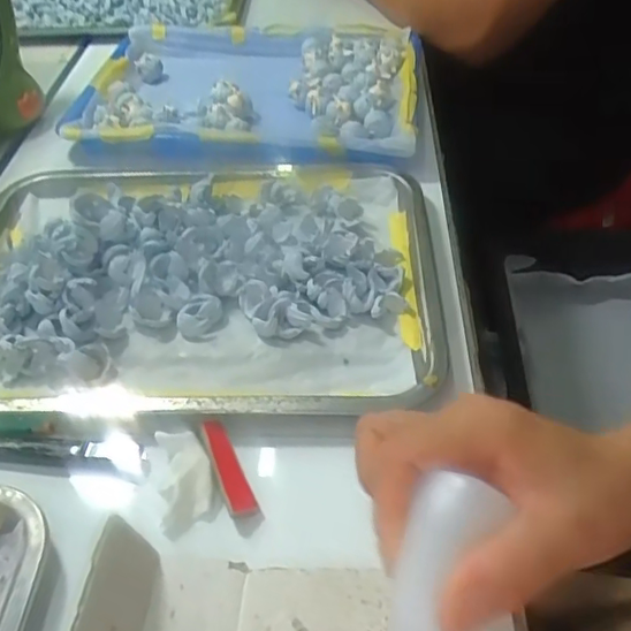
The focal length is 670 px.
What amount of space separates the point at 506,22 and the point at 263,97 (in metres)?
0.373

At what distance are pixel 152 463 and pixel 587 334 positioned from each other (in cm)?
59.8

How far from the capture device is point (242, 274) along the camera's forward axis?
0.482 metres

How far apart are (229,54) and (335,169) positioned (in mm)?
250

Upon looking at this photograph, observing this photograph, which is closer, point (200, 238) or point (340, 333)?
point (340, 333)

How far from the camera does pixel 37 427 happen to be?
402 millimetres

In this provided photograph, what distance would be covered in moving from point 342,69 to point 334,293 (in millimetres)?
341

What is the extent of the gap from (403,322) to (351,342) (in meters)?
0.039

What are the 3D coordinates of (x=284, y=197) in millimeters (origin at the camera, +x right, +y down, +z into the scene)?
(-26, -99, 561)

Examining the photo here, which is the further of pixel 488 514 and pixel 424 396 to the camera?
pixel 424 396

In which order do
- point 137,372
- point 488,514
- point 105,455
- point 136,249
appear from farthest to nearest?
1. point 136,249
2. point 137,372
3. point 105,455
4. point 488,514

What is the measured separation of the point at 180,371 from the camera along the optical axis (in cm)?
43.4

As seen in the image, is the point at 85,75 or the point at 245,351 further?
the point at 85,75

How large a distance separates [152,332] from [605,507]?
30.6 centimetres

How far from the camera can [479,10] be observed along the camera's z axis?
813 mm

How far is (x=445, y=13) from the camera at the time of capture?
32.84 inches

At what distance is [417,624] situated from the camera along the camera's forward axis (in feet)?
0.713

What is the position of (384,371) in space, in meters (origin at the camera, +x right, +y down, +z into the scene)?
(0.044, 0.036, 0.426)

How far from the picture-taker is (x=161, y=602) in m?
0.323

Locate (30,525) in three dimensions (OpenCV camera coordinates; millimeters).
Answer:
(-145, 107, 341)

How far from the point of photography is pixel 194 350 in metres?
0.443

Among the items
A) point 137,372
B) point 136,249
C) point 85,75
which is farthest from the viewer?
point 85,75

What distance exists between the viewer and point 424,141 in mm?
601
